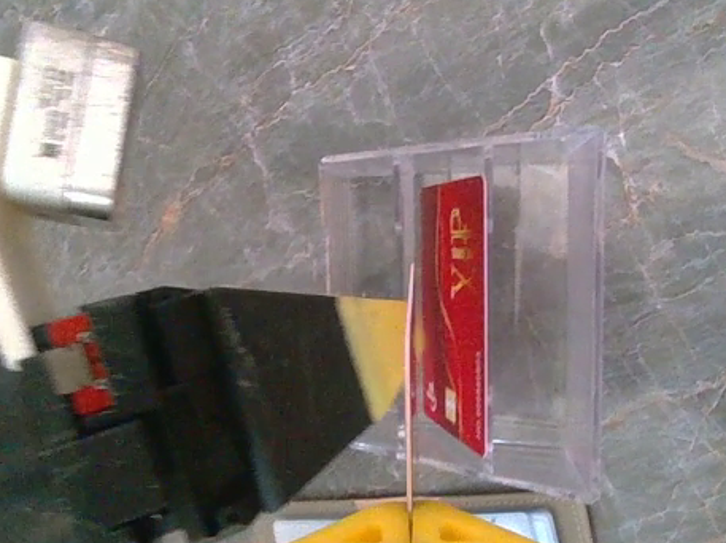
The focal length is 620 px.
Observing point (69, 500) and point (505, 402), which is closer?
point (69, 500)

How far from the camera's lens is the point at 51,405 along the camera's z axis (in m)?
0.126

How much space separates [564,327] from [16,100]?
0.599 feet

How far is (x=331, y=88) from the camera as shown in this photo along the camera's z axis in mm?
272

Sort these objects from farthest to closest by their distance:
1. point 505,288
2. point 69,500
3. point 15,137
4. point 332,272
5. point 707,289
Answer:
point 332,272 → point 505,288 → point 707,289 → point 15,137 → point 69,500

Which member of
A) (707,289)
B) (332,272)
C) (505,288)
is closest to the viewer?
(707,289)

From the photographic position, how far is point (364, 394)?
16.5 centimetres

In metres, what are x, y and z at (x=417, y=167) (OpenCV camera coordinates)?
(0.022, -0.042, 0.251)

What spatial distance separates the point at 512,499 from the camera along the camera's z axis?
240 mm

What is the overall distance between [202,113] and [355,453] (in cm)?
17.6

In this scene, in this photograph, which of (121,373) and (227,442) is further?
(227,442)

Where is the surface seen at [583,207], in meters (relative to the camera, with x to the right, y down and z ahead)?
(0.079, -0.023, 0.218)

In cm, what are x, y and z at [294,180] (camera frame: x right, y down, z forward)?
(-3.0, -4.1, 28.3)

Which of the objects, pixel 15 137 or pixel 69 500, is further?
pixel 15 137

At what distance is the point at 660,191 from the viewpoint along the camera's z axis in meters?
0.208

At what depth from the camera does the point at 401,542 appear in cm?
7.5

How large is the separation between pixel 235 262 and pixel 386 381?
6.02 inches

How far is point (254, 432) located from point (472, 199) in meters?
0.095

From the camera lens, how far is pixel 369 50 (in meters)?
0.261

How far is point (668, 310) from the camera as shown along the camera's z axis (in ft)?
0.686

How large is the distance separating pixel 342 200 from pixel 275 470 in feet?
0.473

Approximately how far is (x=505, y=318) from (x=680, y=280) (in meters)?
0.065

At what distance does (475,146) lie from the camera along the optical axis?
0.776 feet
